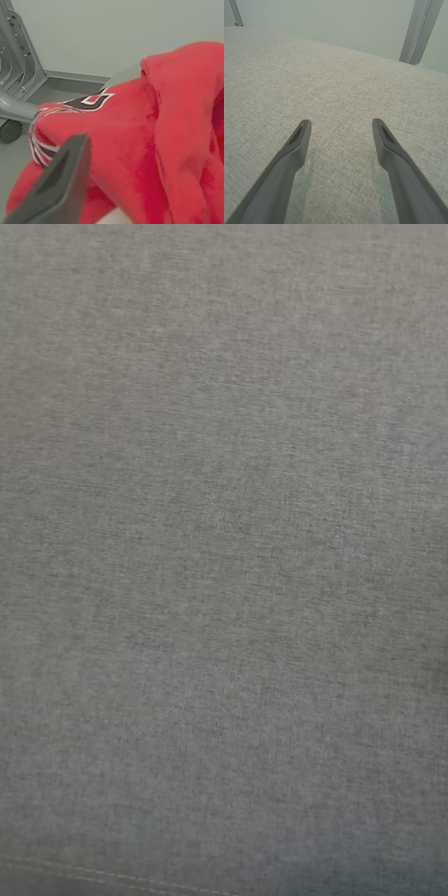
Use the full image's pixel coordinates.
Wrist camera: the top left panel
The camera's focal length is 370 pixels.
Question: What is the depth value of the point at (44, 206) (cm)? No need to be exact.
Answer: 8

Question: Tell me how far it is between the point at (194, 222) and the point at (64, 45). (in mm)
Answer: 775

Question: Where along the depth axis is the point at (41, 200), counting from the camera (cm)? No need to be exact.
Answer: 8

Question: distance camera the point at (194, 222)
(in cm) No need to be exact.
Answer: 10

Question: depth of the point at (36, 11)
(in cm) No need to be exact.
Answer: 81

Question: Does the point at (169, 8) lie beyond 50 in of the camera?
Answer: nope

